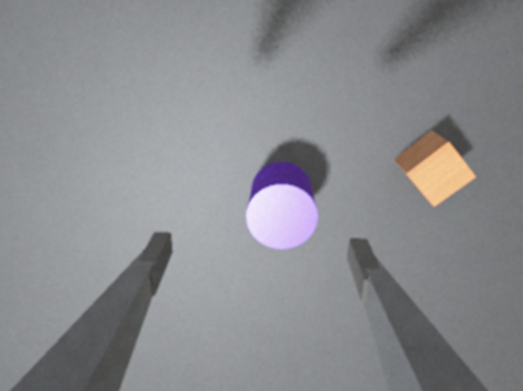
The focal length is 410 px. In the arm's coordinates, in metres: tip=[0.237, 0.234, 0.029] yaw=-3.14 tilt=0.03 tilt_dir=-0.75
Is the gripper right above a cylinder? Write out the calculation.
Cylinder: at (281, 205)
Going straight down, the gripper lands at: (267, 142)
Offset right in the image ≈ 0.009 m
Offset up in the image ≈ -0.022 m
Image right, in the arm's axes = (cos(yaw), sin(yaw)) = (cos(-3.14), sin(-3.14)) = (-1.000, -0.002)
Image up, in the arm's axes = (-sin(yaw), cos(yaw)) = (0.002, -1.000)
Move = offset right * image right + offset up * image up = 0.009 * (-1.000, -0.002) + (-0.022) * (0.002, -1.000) = (-0.009, 0.022) m
Goal = tip + move = (0.237, 0.234) + (-0.009, 0.022) = (0.228, 0.256) m
Distance to move = sqrt((-0.009)^2 + 0.022^2) = 0.024 m
Lined up (within 0.02 m)? 0.024 >= 0.02, so no
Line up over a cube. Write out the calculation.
Cube: at (434, 167)
Going straight down, the gripper lands at: (267, 142)
Offset right in the image ≈ 0.085 m
Offset up in the image ≈ -0.003 m
Image right, in the arm's axes = (cos(yaw), sin(yaw)) = (cos(-3.14), sin(-3.14)) = (-1.000, -0.002)
Image up, in the arm's axes = (-sin(yaw), cos(yaw)) = (0.002, -1.000)
Move = offset right * image right + offset up * image up = 0.085 * (-1.000, -0.002) + (-0.003) * (0.002, -1.000) = (-0.085, 0.003) m
Goal = tip + move = (0.237, 0.234) + (-0.085, 0.003) = (0.152, 0.237) m
Distance to move = sqrt((-0.085)^2 + 0.003^2) = 0.085 m
Lined up already (within 0.02 m)? 0.085 >= 0.02, so no
